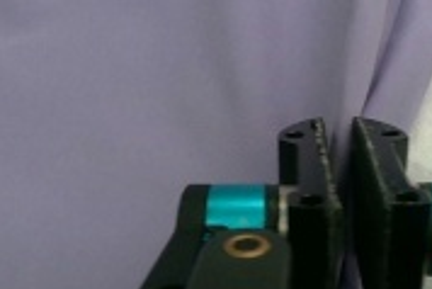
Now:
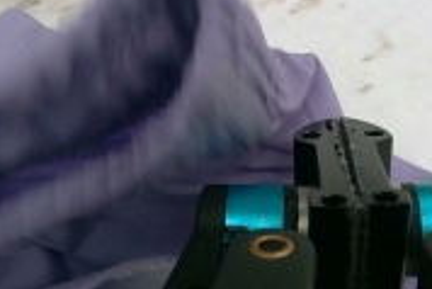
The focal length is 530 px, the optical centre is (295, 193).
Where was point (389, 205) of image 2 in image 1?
on the gripper
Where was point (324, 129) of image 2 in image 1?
on the gripper
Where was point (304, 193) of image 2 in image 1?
on the gripper
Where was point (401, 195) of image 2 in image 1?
on the gripper
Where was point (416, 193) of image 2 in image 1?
on the gripper
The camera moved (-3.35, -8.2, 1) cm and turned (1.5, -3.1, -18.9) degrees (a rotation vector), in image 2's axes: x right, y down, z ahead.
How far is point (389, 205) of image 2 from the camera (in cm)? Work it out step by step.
Match in image 1: it moves with the camera, so can't triangulate
Depth ≈ 8.8 cm
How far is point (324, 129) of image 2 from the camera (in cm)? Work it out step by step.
Match in image 1: it moves with the camera, so can't triangulate
Depth ≈ 12.1 cm
